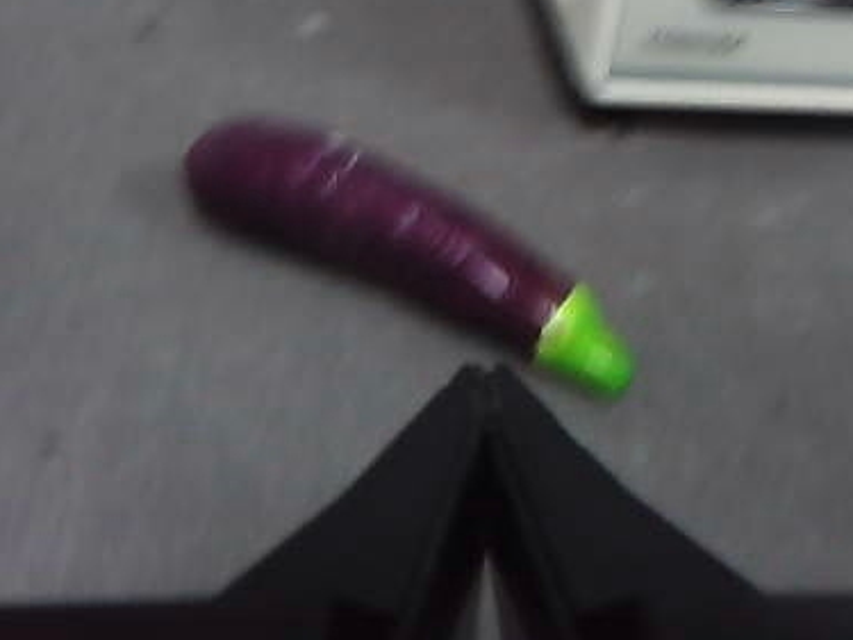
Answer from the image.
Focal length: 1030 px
Question: What is the depth gap between the gripper fingertips and the eggplant @ (296, 187), along the approach direction only in cm? Return JSON.
Answer: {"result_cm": 21.7}

Question: Does the end effector need a leftward or rightward shift to align with the eggplant @ (296, 187)? Return JSON.
Answer: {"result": "left"}

